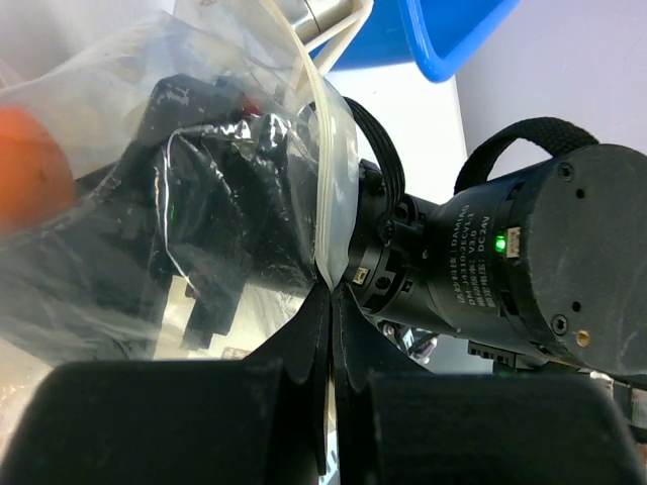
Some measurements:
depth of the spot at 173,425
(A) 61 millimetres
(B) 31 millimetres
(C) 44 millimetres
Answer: (B) 31 millimetres
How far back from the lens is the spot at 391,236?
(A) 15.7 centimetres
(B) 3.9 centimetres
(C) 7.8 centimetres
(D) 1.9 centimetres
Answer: (A) 15.7 centimetres
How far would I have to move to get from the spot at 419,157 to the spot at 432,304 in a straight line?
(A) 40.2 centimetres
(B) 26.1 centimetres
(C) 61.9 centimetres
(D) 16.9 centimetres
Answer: (A) 40.2 centimetres
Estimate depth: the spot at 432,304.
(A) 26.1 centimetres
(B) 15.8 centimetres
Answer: (B) 15.8 centimetres
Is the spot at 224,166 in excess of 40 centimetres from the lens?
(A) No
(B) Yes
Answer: (A) No
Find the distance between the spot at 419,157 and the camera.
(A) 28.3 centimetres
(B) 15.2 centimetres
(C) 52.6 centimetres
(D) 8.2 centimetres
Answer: (C) 52.6 centimetres
